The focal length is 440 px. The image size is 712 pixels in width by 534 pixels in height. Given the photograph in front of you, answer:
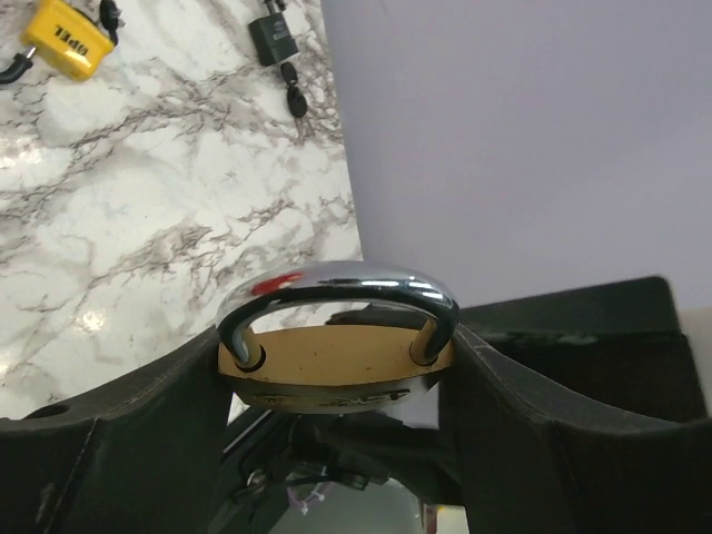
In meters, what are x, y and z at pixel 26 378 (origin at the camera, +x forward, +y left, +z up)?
(0.307, 0.238, -0.076)

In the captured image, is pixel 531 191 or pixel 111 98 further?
pixel 531 191

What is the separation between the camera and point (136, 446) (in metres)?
0.075

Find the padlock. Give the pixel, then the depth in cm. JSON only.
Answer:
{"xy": [334, 365], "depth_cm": 11.9}

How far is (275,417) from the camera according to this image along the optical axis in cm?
53.5

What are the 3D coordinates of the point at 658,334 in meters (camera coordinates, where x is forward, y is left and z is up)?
(0.151, -0.105, -0.022)

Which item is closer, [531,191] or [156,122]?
[156,122]

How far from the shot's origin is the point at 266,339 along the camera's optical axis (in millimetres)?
126

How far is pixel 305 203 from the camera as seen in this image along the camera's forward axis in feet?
1.940

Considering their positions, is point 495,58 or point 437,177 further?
point 437,177

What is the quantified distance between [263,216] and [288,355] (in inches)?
16.45

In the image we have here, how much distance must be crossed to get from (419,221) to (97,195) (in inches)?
18.69

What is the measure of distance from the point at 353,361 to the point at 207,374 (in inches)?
1.50

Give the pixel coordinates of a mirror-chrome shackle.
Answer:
(334, 278)

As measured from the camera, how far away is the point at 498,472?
0.080m

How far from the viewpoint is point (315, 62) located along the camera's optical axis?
0.609 meters

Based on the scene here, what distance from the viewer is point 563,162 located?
583mm

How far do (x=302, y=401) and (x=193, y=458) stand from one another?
0.099 ft

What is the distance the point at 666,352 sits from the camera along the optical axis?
15.3 centimetres
